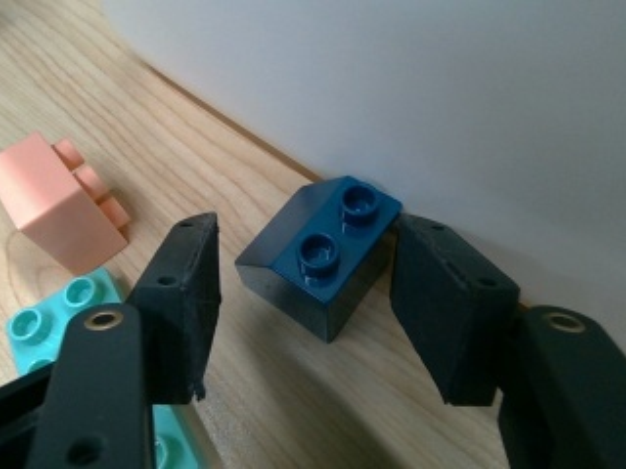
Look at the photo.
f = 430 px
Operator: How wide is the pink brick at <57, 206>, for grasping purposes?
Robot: 0.024m
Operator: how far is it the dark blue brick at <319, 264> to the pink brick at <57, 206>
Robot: 0.072m
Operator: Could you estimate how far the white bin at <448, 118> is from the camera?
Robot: 0.076m
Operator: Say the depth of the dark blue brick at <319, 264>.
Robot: 0.094m
